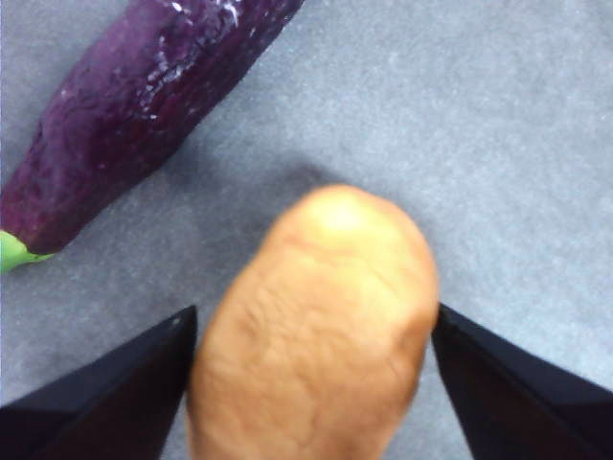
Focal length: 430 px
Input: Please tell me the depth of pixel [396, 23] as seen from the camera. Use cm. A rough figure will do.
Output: Around 17 centimeters.
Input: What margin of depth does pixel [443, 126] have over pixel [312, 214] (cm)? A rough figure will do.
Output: Around 5 centimeters.
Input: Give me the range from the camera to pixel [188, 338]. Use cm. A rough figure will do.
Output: Around 12 centimeters.
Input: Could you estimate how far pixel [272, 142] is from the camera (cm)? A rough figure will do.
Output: Around 17 centimeters.
